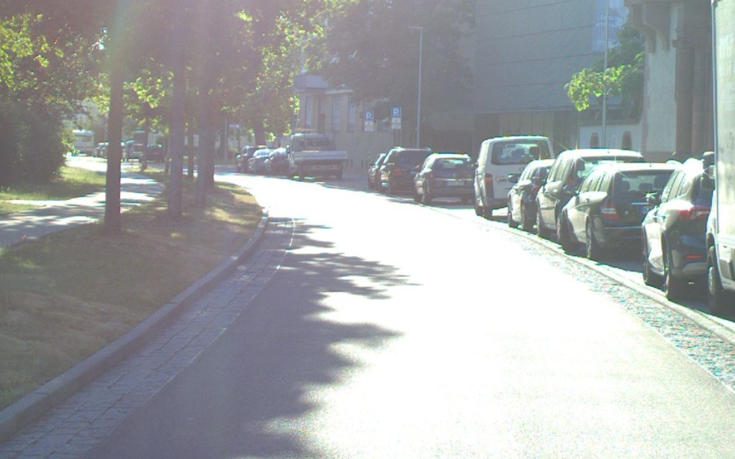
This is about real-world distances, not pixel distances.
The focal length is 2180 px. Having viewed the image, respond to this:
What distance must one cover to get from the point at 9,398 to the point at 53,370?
1317 mm

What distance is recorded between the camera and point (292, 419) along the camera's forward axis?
12699 millimetres

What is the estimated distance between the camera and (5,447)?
11418 millimetres

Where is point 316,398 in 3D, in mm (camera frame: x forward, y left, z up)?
(13778, 323, -1054)

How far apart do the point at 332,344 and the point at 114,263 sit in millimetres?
8343

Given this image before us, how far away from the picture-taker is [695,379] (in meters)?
15.3

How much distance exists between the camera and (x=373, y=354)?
1651 centimetres

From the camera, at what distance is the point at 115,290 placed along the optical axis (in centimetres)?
2089

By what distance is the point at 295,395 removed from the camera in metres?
13.9

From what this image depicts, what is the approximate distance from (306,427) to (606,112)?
6328 cm

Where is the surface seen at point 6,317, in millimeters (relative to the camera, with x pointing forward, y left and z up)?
(16843, 2768, -673)

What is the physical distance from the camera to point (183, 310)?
1964 centimetres

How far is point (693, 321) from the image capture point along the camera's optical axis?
20679mm

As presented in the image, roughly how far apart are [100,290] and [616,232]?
12890mm

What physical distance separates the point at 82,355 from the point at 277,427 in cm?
328

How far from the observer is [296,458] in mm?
11302

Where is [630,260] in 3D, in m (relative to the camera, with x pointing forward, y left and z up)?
(31.48, -3.81, -0.45)
